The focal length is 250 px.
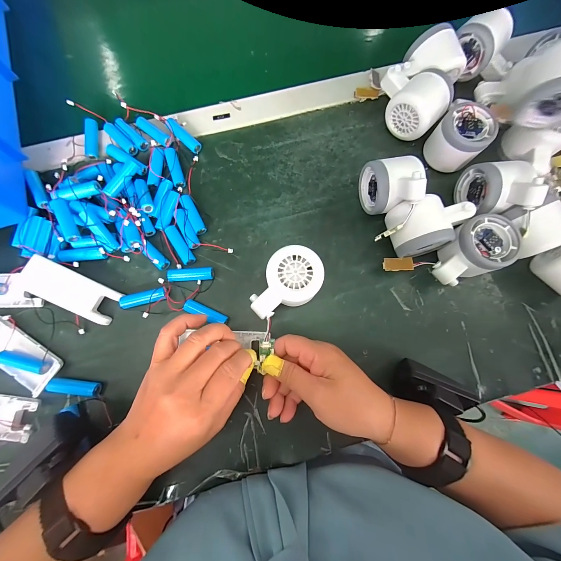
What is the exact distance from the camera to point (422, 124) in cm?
30.1

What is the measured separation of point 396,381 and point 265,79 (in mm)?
632

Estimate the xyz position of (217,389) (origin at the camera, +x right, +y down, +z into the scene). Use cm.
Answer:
(-5.0, 8.7, 20.1)

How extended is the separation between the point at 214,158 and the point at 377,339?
30.4 centimetres

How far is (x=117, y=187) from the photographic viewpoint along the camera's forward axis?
0.297m

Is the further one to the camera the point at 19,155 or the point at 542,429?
the point at 542,429

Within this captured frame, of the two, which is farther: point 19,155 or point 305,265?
point 19,155

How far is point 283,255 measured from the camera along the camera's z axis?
257 millimetres

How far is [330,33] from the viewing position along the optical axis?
0.503 m

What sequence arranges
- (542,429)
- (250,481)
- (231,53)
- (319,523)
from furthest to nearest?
(542,429) → (231,53) → (250,481) → (319,523)

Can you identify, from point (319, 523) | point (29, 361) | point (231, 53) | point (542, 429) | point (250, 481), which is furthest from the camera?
point (542, 429)

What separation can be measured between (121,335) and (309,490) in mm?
253

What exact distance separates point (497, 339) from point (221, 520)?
33.6cm

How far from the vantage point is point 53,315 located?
0.283 meters

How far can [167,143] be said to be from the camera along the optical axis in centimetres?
32.0

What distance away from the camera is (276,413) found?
24.7 cm

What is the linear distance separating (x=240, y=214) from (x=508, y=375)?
360 millimetres

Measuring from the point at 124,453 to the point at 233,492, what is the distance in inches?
4.24

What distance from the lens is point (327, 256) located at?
0.310 m

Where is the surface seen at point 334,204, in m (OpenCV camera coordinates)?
(0.069, -0.097, 0.322)

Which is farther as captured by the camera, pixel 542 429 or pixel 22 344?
pixel 542 429

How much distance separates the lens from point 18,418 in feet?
0.861

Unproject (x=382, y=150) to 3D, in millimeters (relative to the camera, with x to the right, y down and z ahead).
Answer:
(138, -175, 339)
